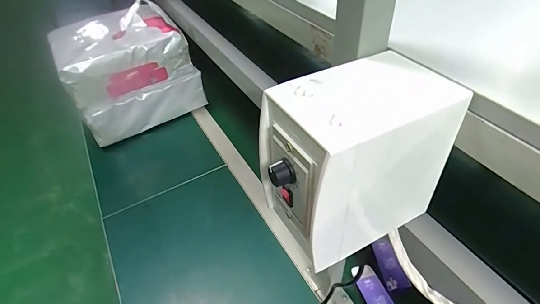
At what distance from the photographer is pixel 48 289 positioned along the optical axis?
1668 mm

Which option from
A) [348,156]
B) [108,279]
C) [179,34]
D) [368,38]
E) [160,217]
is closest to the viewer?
[348,156]

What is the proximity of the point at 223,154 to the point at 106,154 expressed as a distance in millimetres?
456

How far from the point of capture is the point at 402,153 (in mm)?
289

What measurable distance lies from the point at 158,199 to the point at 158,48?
64.1 centimetres

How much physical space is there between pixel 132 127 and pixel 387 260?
39.21 inches

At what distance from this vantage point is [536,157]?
0.274 m

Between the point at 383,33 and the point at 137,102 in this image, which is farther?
the point at 137,102

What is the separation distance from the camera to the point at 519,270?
0.639 m

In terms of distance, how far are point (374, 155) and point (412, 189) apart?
99 millimetres

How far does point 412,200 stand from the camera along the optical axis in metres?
0.354

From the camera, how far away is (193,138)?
1.424m

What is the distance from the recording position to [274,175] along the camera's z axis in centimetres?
30.5

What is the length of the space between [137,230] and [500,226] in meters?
0.879

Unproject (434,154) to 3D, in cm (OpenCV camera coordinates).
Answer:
(15.1, 0.2, 31.8)

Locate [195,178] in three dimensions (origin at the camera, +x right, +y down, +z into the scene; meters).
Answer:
(-0.225, 0.080, 1.046)

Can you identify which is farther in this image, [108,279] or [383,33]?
[108,279]

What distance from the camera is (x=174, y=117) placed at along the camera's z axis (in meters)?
1.378

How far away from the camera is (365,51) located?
1.154ft

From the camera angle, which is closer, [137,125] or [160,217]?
[160,217]

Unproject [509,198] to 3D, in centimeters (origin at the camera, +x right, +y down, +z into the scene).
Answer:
(43.7, 8.4, 62.9)

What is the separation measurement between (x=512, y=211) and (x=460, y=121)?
1.470 ft

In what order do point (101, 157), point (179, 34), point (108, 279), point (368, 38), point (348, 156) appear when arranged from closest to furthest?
point (348, 156) → point (368, 38) → point (101, 157) → point (179, 34) → point (108, 279)
